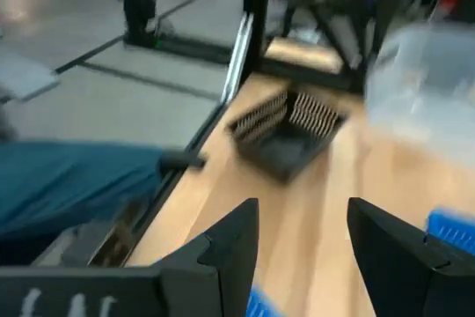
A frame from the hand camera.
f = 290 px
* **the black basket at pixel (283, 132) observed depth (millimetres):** 452
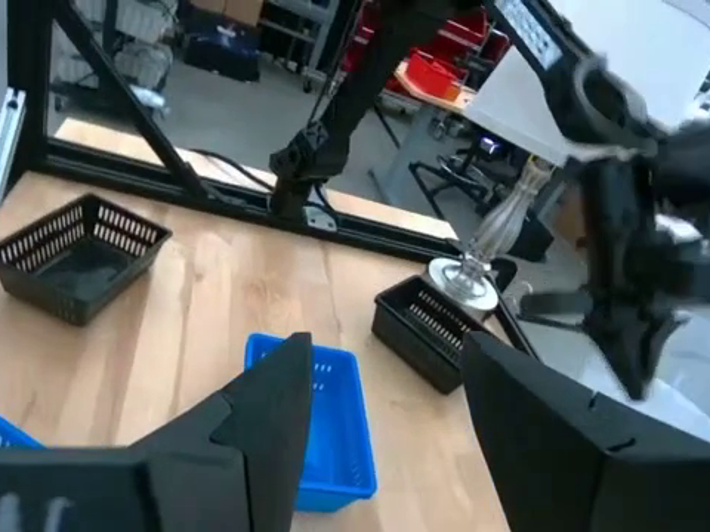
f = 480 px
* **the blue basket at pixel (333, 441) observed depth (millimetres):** 463
